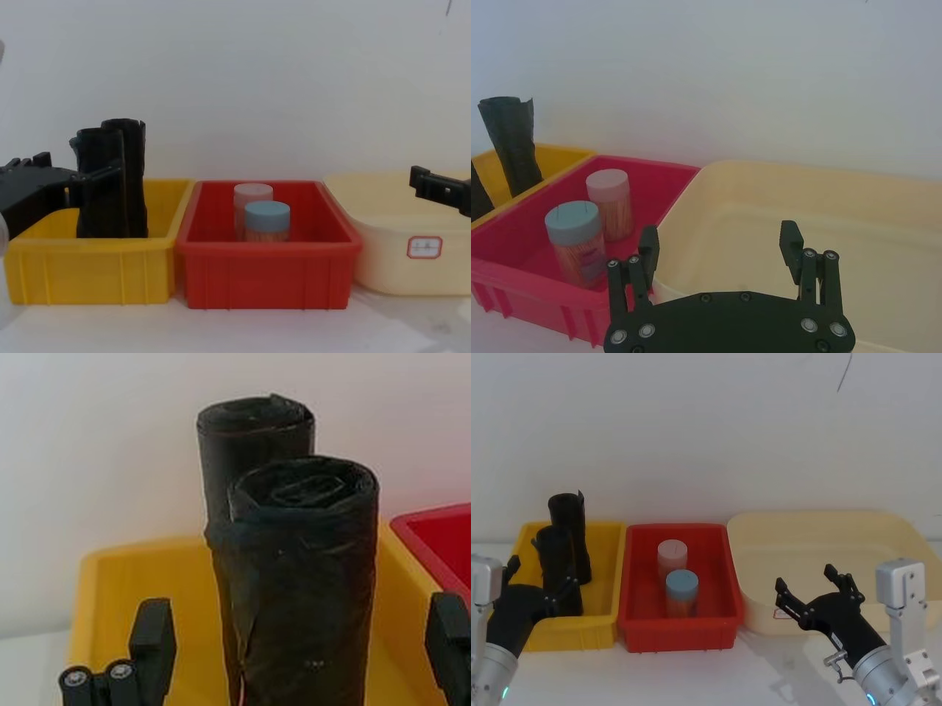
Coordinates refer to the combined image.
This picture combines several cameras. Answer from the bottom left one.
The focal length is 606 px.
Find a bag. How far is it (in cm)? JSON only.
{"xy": [302, 567], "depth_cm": 17.1}
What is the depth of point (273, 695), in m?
0.200
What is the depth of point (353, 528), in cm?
17.1
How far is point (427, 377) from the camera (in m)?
0.375
